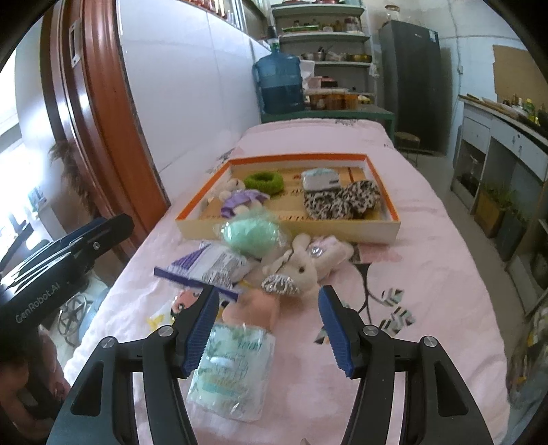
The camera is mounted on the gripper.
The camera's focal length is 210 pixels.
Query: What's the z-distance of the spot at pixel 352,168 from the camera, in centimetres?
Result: As far as I can tell, the spot at pixel 352,168 is 39.1 cm from the camera.
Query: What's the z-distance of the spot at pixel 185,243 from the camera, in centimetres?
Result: As far as I can tell, the spot at pixel 185,243 is 29.1 cm from the camera.
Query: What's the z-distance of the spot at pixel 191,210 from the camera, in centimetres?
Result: As far as I can tell, the spot at pixel 191,210 is 31.6 cm from the camera.
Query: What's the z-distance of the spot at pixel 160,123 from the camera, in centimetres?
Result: As far as I can tell, the spot at pixel 160,123 is 35.4 cm from the camera.
